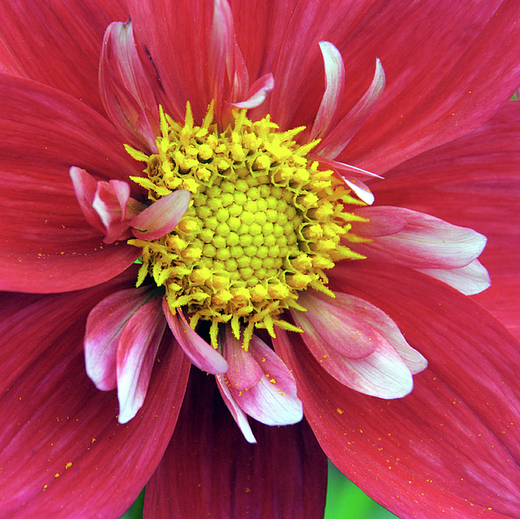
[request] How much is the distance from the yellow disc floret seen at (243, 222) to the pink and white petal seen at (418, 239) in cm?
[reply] Roughly 1.7 centimeters.
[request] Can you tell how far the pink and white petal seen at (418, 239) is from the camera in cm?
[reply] The camera is 8.0 centimeters from the pink and white petal seen at (418, 239).
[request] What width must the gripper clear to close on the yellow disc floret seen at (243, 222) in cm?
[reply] About 2.3 centimeters across.
